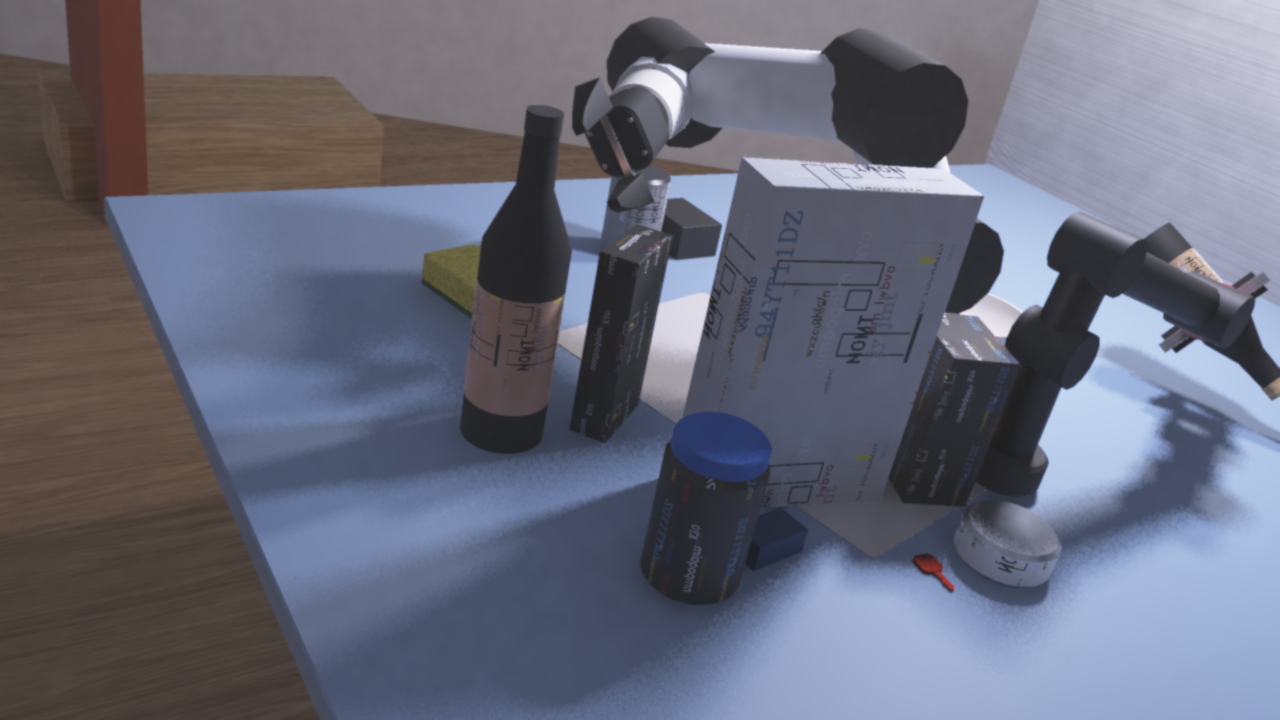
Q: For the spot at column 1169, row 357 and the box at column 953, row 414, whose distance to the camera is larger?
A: The spot at column 1169, row 357
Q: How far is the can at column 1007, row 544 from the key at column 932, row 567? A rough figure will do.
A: About 7 cm
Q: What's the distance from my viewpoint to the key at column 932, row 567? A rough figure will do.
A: About 94 cm
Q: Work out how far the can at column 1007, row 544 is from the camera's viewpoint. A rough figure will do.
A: About 93 cm
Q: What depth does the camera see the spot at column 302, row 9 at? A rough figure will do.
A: About 372 cm
